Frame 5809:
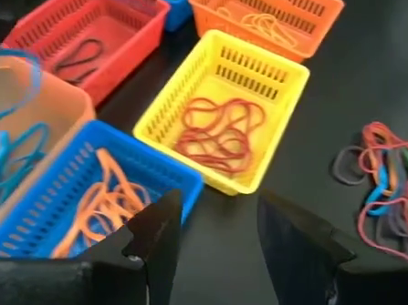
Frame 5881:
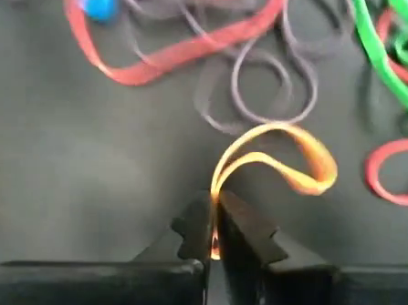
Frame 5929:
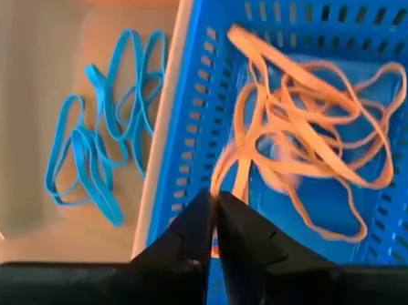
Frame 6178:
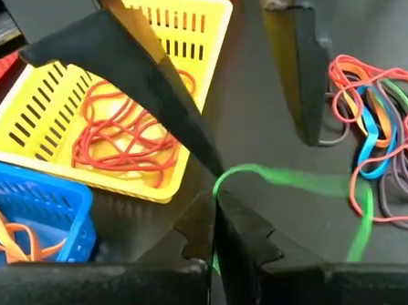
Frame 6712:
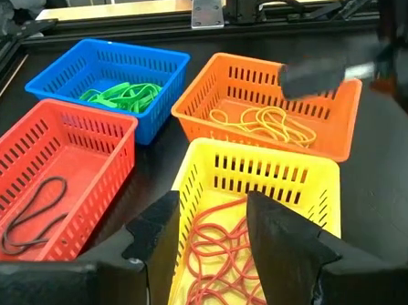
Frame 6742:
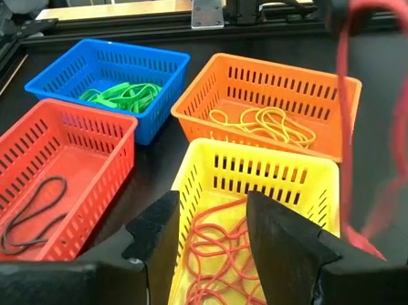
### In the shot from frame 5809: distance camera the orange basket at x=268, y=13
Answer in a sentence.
From the lens, the orange basket at x=268, y=13 is about 40.4 centimetres away.

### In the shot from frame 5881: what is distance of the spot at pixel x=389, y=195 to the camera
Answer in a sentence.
The spot at pixel x=389, y=195 lies at roughly 12.2 centimetres from the camera.

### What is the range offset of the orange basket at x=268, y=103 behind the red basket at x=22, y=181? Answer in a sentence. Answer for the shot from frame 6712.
Taking the red basket at x=22, y=181 as the reference, the orange basket at x=268, y=103 is farther away by 6.8 centimetres.

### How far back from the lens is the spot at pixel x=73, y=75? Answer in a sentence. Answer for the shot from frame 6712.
Judging by eye, the spot at pixel x=73, y=75 is 36.1 centimetres from the camera.

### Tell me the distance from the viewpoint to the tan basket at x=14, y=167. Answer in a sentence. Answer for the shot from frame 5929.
The tan basket at x=14, y=167 appears at a camera distance of 20.1 centimetres.

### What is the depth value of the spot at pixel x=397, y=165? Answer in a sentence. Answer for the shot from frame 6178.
The photo places the spot at pixel x=397, y=165 at a depth of 20.7 centimetres.

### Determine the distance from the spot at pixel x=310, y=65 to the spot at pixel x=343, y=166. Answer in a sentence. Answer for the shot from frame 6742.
The spot at pixel x=343, y=166 lies at a distance from the spot at pixel x=310, y=65 of about 17.5 centimetres.

